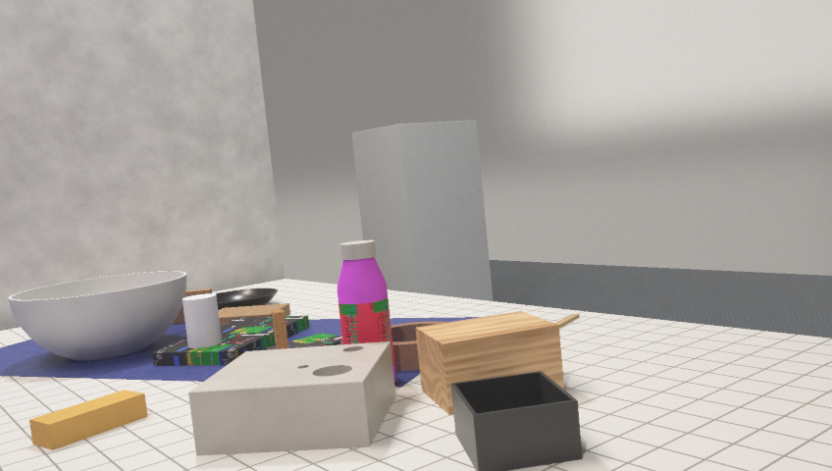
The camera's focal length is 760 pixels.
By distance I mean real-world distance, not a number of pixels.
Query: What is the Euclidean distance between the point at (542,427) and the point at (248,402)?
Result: ~19.7 centimetres.
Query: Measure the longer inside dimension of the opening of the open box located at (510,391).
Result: ~6.6 centimetres.
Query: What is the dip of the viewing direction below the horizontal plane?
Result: ~5 deg.
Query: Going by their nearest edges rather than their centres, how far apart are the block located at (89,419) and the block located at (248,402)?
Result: ~8.3 centimetres.
